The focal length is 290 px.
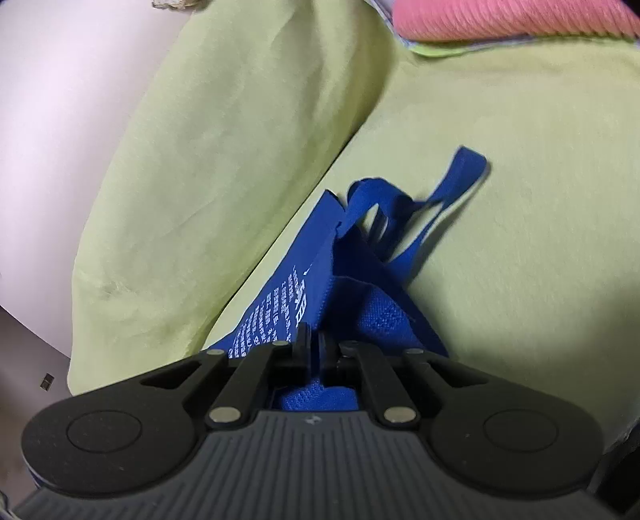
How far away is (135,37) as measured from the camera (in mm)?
589

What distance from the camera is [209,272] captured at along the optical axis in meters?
0.612

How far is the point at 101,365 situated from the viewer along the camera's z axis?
78.5cm

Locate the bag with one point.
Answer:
(279, 303)

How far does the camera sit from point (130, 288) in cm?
62.2

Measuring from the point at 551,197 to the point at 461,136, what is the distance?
0.128 m

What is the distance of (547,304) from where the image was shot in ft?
0.352

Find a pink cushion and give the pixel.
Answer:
(511,20)

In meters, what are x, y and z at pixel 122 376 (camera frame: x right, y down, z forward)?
(-0.648, 0.412, 0.800)

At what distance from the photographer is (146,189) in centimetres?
51.4

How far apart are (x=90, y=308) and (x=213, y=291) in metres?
0.429

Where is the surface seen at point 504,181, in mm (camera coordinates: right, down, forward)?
(127, -49, 165)

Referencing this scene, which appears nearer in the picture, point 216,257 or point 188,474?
point 188,474

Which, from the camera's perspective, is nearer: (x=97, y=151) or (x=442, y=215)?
(x=442, y=215)

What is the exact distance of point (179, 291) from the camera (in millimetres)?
628

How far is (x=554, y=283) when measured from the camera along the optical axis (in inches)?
4.27

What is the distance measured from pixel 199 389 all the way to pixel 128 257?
64.6 centimetres

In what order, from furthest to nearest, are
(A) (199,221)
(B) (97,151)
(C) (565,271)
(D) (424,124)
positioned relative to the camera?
1. (B) (97,151)
2. (A) (199,221)
3. (D) (424,124)
4. (C) (565,271)

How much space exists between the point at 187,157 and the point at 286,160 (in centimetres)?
18.5
